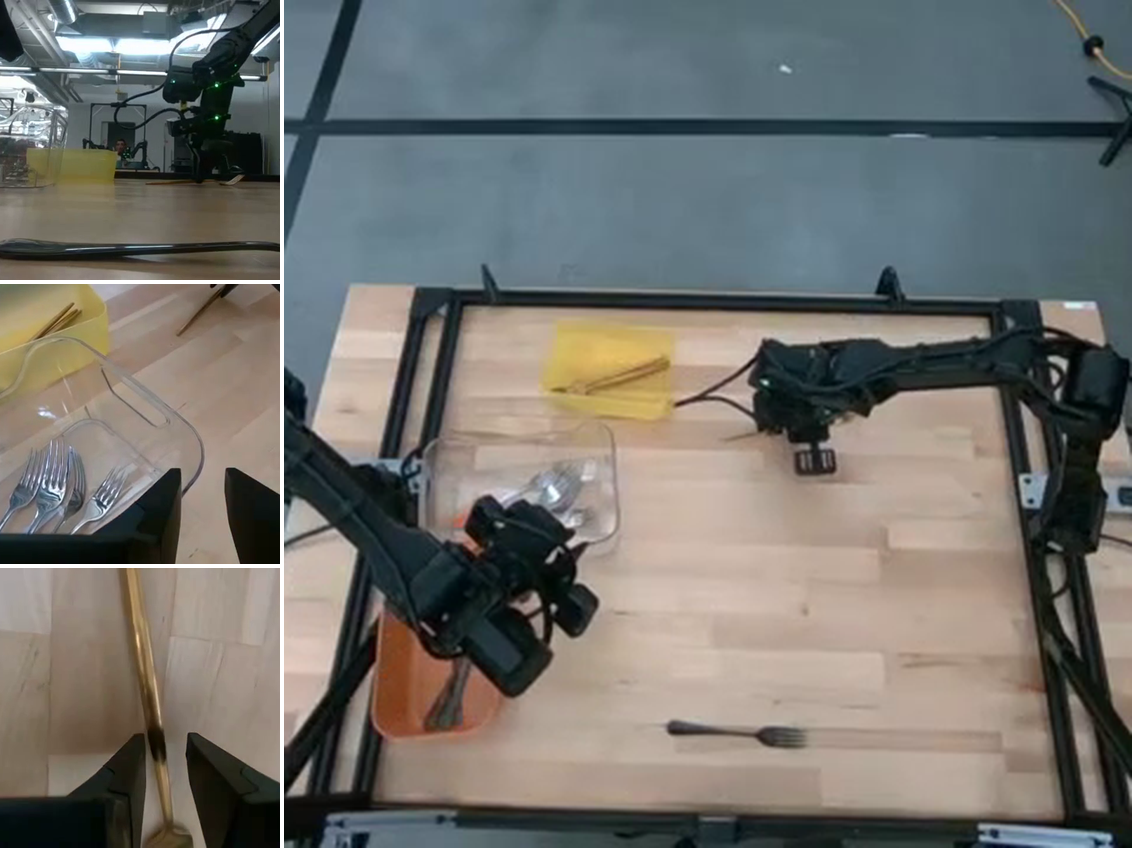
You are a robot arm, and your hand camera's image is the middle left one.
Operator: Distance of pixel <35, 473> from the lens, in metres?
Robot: 0.29 m.
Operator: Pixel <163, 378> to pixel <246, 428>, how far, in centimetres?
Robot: 12 cm.
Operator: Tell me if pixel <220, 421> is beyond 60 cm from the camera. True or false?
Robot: False.
